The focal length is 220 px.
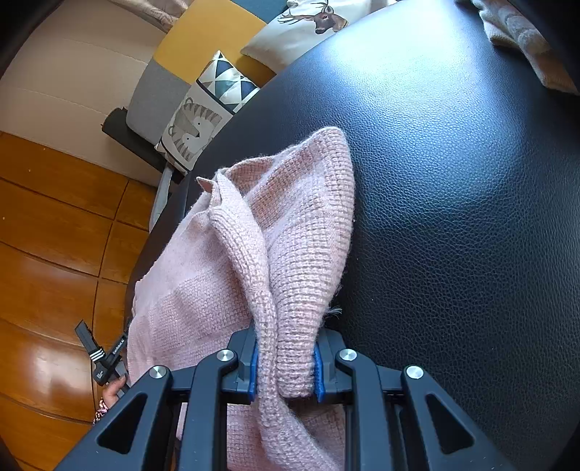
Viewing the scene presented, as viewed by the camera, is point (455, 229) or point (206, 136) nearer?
point (455, 229)

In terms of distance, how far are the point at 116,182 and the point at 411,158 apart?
1.68 meters

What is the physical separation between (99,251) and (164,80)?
3.126ft

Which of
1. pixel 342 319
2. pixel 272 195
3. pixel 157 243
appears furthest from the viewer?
pixel 157 243

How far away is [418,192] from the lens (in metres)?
0.11

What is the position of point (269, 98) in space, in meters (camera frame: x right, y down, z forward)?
(-0.023, -0.235, 0.276)

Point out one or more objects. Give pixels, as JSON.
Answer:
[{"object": "beige garment", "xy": [526, 36]}]

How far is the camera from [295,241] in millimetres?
107

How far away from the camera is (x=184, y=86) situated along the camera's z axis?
0.64m

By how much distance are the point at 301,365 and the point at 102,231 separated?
1.44 m

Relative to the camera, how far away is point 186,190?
41.4cm

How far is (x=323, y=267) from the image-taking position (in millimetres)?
98

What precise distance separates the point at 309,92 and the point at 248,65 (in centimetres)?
61.6

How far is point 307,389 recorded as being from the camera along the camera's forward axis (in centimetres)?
7.8

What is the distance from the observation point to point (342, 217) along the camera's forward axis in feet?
0.35

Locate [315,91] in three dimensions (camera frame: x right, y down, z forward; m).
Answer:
(0.034, -0.184, 0.202)

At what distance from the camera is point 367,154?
0.453 ft

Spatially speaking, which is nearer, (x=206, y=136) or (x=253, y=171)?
(x=253, y=171)
